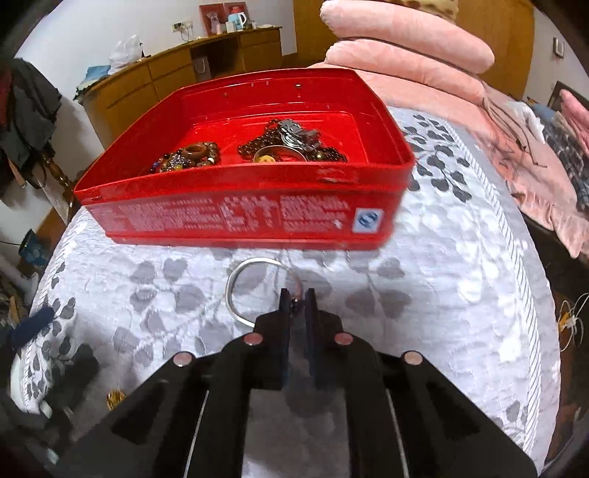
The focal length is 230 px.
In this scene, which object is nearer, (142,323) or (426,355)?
(426,355)

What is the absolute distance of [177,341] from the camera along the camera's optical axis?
117mm

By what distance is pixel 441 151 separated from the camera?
0.712 feet

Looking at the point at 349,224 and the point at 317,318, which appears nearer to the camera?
the point at 317,318

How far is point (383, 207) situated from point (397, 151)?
0.135 ft

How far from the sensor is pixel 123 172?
0.574ft

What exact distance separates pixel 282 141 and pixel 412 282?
174 mm

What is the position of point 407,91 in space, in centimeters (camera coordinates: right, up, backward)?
(35.1, 47.3, -53.2)

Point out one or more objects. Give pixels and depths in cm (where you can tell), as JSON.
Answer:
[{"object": "grey leaf-patterned cloth", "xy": [460, 294], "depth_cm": 12.0}, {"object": "red tin", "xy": [239, 217], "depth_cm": 12.6}, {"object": "silver bangle", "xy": [255, 260]}]

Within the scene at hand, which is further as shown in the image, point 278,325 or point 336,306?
point 336,306

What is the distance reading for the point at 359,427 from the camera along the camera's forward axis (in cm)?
3.9

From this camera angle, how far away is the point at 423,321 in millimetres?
114

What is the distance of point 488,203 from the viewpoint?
0.17 m

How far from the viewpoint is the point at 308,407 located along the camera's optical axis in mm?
94

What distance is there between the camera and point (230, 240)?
14.3 centimetres

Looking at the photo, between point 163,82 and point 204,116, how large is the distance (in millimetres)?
1432

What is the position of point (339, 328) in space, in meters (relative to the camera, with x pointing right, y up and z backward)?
(0.017, -0.034, -0.084)

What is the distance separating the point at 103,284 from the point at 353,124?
323 millimetres
